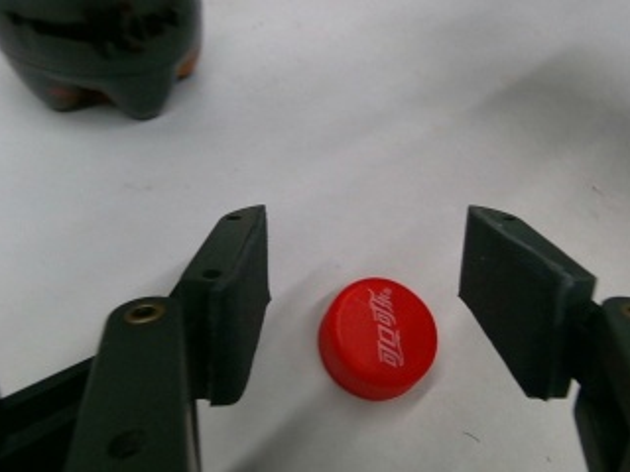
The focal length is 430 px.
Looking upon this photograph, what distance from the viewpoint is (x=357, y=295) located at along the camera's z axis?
0.101 m

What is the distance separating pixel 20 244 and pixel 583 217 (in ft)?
0.628

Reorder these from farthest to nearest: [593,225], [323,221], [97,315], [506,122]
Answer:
1. [506,122]
2. [593,225]
3. [323,221]
4. [97,315]

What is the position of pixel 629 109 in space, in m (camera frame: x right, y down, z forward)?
(0.161, -0.065, 0.210)

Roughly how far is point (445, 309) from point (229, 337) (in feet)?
0.258

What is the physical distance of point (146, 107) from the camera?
0.145m

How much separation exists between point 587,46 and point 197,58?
219mm

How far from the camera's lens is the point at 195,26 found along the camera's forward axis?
0.141 meters

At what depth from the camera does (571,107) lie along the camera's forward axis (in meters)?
0.201

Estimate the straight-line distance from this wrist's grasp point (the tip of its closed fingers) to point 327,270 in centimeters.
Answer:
2.5

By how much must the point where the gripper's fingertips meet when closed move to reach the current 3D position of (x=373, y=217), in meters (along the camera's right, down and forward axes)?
(0.004, -0.008, 0.034)

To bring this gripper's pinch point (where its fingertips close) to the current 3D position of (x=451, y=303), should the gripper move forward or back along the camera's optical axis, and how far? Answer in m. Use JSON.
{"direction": "forward", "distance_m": 0.021}

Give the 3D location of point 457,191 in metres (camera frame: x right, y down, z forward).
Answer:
(0.054, -0.017, 0.158)

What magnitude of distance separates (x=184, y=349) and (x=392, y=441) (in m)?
0.069

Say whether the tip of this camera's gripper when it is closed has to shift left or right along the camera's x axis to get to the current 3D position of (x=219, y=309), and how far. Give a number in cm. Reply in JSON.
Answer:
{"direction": "left", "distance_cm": 3.2}

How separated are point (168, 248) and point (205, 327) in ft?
0.192

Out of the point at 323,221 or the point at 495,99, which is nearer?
the point at 323,221

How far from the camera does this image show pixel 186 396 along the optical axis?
0.055 metres

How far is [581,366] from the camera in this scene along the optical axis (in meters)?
0.070

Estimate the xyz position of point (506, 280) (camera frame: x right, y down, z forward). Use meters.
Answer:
(0.038, 0.009, 0.083)

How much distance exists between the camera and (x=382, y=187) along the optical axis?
0.153 metres

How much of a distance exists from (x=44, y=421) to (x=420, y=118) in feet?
0.526

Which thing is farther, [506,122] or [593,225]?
[506,122]

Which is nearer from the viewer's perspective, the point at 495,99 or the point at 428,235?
the point at 428,235

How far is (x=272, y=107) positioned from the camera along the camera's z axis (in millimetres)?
166

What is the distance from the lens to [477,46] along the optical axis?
0.707ft

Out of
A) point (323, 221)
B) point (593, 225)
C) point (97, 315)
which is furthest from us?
point (593, 225)
